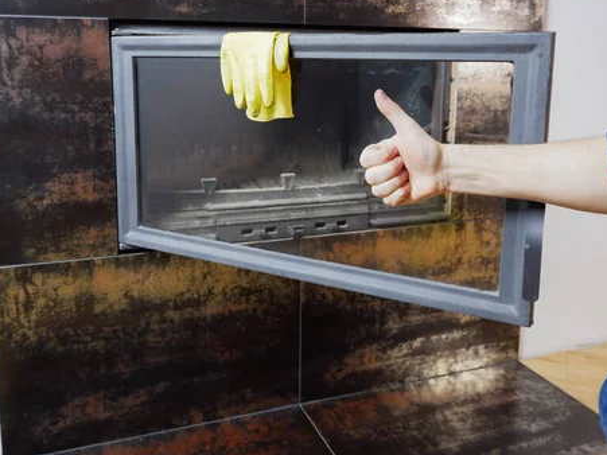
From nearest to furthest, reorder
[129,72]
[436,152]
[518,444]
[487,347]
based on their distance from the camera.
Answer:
[436,152] → [129,72] → [518,444] → [487,347]

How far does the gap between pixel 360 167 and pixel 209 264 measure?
0.51m

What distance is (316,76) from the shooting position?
1068 mm

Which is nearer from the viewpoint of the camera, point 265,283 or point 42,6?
point 42,6

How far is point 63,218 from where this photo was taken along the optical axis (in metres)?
1.37

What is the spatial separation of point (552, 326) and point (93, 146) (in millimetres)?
1366

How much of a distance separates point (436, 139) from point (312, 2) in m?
0.57

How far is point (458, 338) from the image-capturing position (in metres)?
1.80

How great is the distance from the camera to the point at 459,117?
3.50 feet

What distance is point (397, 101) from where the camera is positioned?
102 centimetres

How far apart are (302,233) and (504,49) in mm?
523

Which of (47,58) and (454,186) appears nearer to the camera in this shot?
(454,186)

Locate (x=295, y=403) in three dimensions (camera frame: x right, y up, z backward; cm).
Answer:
(-2, -44, -165)

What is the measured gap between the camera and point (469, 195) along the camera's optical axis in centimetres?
113

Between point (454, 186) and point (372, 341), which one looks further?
point (372, 341)

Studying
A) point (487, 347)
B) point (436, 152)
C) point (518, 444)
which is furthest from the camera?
point (487, 347)

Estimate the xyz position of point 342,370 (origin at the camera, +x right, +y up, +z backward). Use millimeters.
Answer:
(99, -363, -1681)

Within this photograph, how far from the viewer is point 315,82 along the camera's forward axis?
42.7 inches

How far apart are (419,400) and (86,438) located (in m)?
0.81

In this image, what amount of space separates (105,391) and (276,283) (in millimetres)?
455

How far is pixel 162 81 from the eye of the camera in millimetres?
1248

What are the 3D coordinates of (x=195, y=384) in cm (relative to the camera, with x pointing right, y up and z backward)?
(-25, -37, -154)

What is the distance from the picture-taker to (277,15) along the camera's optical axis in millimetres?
1426
